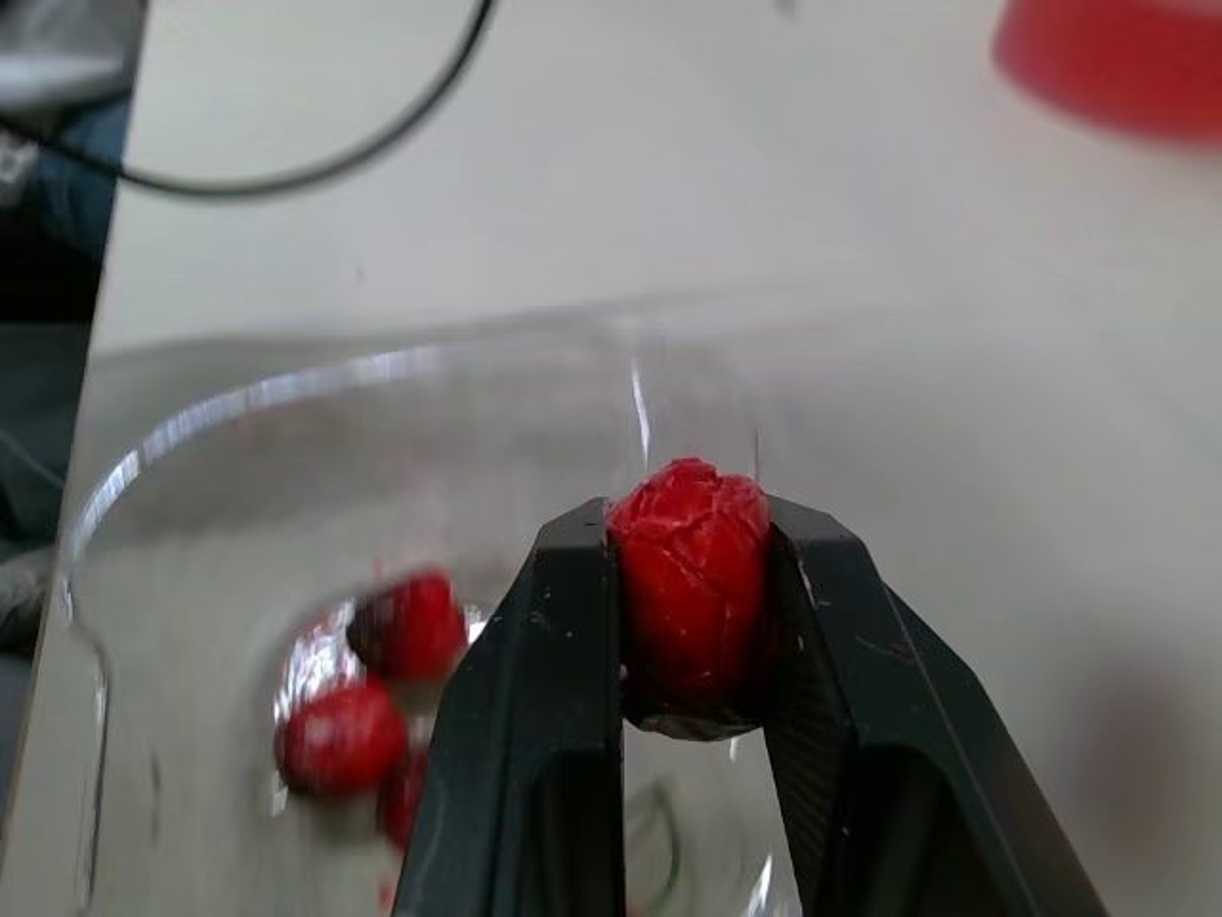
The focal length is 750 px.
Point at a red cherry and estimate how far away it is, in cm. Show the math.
Pixel: (340, 744)
Endpoints: (279, 770), (400, 718)
Size in pixels = sqrt((400 - 279)^2 + (770 - 718)^2) = 132 px
Real size: about 3.1 cm
Depth = focal length * real size / size in pixels = 750 * 3.1 / 132 = 17.6 cm
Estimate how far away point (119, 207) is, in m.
0.341
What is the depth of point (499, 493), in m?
0.249
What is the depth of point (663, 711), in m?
0.078
